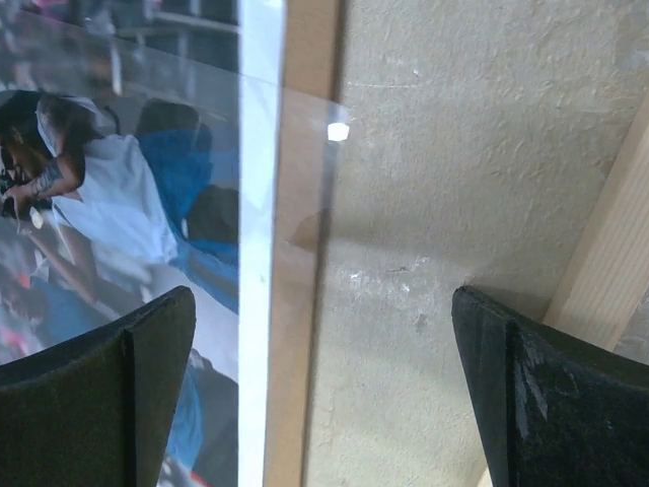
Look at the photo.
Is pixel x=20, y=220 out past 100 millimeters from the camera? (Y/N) Y
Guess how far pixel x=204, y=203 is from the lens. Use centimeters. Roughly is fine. 18
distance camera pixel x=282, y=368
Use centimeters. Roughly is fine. 20
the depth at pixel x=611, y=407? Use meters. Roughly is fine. 0.07
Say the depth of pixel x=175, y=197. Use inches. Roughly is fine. 8
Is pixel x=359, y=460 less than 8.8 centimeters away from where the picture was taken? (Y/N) N
